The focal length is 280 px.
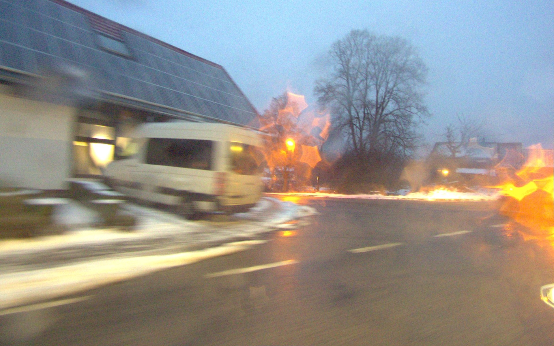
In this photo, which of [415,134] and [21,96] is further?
[415,134]

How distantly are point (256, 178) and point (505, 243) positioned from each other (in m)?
6.28

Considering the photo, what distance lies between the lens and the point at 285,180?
4087 centimetres

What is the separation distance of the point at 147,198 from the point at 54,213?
345 centimetres

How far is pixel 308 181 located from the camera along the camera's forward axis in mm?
37801

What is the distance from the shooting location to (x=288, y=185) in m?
36.1

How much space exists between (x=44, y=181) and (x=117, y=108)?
337 cm

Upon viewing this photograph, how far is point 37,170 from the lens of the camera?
9283 mm

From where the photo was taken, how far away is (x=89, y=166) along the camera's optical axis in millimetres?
10470

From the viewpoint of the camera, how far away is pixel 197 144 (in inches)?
299

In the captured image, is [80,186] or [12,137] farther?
[12,137]

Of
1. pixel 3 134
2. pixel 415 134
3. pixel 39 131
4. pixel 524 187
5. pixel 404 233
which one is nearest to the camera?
pixel 404 233

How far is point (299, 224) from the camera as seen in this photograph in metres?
8.45

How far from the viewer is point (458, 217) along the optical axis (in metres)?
10.2

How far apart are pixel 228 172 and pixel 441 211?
8910 millimetres

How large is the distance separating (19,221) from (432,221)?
1030 cm

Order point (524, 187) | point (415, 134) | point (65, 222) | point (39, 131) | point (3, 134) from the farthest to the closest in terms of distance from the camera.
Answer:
1. point (415, 134)
2. point (524, 187)
3. point (39, 131)
4. point (3, 134)
5. point (65, 222)

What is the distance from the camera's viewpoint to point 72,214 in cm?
661

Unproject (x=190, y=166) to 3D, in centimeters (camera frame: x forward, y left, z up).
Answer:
(758, 237, 23)

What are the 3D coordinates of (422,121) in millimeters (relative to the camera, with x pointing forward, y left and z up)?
(40293, -20325, 7342)

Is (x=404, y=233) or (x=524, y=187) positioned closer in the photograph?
(x=404, y=233)

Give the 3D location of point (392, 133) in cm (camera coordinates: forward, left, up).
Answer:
(3719, -1486, 521)

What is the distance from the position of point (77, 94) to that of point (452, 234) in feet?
39.6
